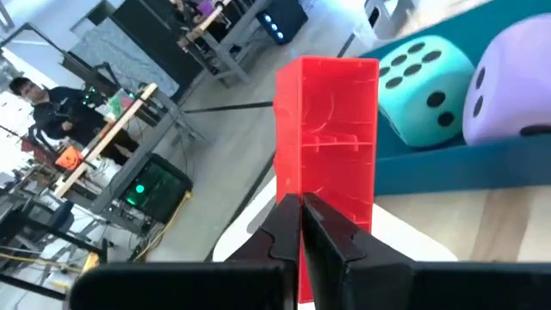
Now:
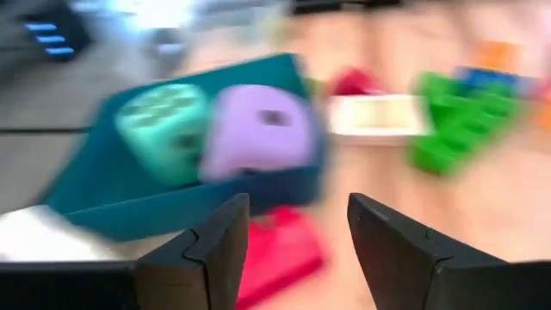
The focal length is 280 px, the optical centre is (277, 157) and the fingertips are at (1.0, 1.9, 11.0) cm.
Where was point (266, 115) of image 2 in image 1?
out of view
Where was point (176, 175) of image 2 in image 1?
[424, 135]
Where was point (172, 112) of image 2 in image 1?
[420, 69]
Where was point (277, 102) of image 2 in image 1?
out of view
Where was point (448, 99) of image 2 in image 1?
out of view
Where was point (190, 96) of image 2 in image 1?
[437, 48]
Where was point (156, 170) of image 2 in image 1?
[402, 130]
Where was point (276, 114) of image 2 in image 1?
out of view
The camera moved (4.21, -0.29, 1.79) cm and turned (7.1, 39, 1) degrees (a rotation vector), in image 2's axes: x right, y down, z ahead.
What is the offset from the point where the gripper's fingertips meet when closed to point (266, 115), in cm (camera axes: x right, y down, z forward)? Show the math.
In image 1: out of view, so can't triangulate
Estimated depth ≈ 22.5 cm
Right of the camera = (x - centre x) · depth / focal length = (266 - 277) · 22.5 / 280 = -0.9 cm
Down from the camera = (y - centre y) · depth / focal length = (115 - 157) · 22.5 / 280 = -3.4 cm
From the fingertips = (right, down, depth) - fingertips = (-0.9, -3.4, 22.5) - (1.0, 1.9, 11.0) = (-1.9, -5.3, 11.5) cm
If I closed now, would that point be between the fingertips? no
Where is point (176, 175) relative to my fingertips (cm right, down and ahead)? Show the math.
In image 1: (424, 135)
Lens distortion: small
Without the rotation = (424, 135) rotated by (-7.1, -39, -1) degrees = (221, 171)
Parallax in x = 221 - 176 = 45 px
Pixels from centre = 221 - 277 = -56 px
Depth = (focal length · move right - pixels from centre · move ahead) / parallax = (280 · 4.21 - (-56) · 1.79) / 45 = (1178.8 - (-100.24)) / 45 = 1279.04 / 45 = 28.4 cm
Right of the camera = (x - centre x) · depth / focal length = (176 - 277) · 28.4 / 280 = -10.2 cm
Down from the camera = (y - centre y) · depth / focal length = (175 - 157) · 28.4 / 280 = 1.8 cm
From the fingertips = (right, down, depth) - fingertips = (-10.2, 1.8, 28.4) - (1.0, 1.9, 11.0) = (-11.2, -0.1, 17.4) cm
If I closed now, would that point be between the fingertips? no
